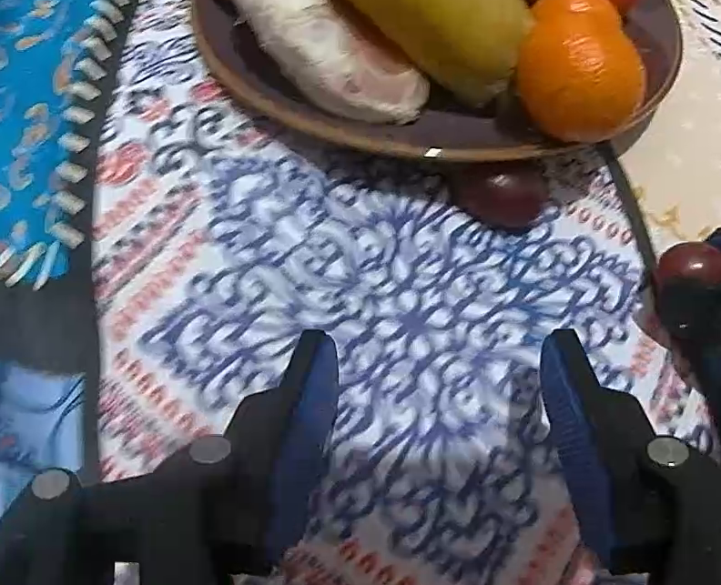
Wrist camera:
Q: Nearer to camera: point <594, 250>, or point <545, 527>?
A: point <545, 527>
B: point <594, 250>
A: A
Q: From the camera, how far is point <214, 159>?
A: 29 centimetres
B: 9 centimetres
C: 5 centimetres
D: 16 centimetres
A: D
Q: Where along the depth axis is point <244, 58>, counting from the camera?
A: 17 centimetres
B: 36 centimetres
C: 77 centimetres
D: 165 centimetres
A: A
